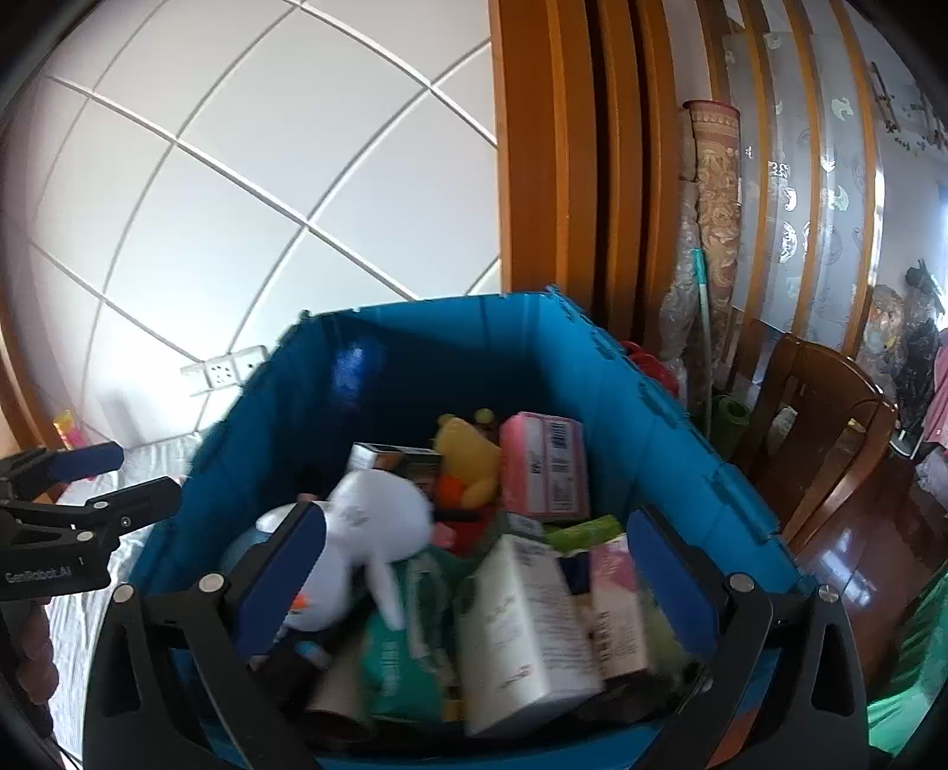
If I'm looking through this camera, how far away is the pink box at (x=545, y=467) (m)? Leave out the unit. 0.375
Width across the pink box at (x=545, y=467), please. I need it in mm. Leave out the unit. 97
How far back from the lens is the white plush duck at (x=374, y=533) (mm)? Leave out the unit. 188
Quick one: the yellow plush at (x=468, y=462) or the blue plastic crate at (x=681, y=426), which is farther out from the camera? yellow plush
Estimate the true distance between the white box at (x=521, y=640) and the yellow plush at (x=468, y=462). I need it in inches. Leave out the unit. 10.5
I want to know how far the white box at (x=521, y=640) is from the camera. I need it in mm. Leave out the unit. 152
